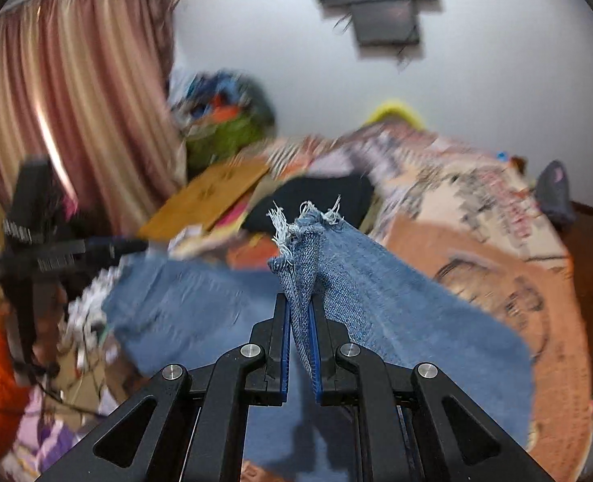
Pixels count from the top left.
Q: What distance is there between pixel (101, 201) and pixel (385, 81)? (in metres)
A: approx. 1.965 metres
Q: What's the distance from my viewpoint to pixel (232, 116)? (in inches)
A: approx. 62.2 inches
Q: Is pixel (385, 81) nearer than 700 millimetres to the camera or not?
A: no
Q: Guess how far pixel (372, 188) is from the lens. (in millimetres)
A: approx. 508 millimetres
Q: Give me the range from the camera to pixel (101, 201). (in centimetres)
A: approx. 124.0 centimetres
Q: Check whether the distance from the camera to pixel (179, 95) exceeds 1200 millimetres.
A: yes
